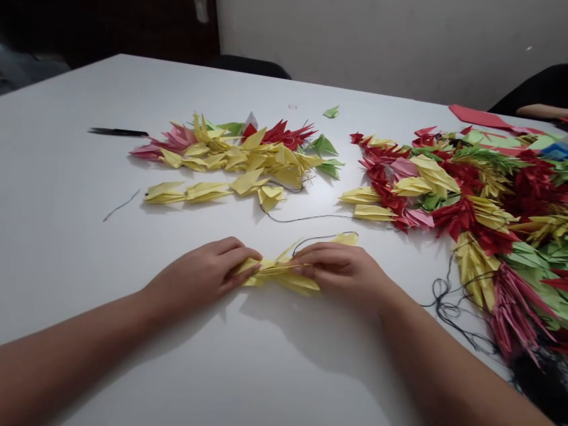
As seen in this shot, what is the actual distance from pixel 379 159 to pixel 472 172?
0.186 m

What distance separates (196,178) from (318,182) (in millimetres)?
218

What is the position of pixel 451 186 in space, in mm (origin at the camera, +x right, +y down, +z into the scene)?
(298, -63, 365)

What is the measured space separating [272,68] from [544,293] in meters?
1.288

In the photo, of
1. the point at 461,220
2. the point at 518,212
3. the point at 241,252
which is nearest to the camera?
the point at 241,252

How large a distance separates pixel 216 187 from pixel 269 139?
19.6cm

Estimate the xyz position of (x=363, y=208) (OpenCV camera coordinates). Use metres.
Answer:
(0.133, -0.010, 0.346)

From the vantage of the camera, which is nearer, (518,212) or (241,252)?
(241,252)

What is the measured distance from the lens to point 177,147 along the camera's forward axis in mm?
402

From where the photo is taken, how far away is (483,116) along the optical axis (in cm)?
91.5

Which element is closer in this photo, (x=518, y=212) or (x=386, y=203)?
(x=386, y=203)

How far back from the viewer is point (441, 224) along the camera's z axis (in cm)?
34.3

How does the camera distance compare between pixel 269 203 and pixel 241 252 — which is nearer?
pixel 241 252

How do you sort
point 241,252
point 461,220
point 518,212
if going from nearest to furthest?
point 241,252
point 461,220
point 518,212

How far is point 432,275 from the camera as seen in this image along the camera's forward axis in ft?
0.967

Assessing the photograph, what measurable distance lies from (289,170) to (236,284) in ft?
0.929

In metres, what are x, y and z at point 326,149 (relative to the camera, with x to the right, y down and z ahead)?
(0.094, -0.186, 0.465)

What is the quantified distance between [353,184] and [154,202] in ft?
1.124

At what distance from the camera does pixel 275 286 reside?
25.5 cm

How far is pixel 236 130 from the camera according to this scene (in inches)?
18.32

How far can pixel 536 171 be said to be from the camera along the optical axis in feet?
1.226

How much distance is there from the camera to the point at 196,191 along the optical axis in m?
0.339

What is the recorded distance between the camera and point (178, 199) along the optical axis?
32.1cm
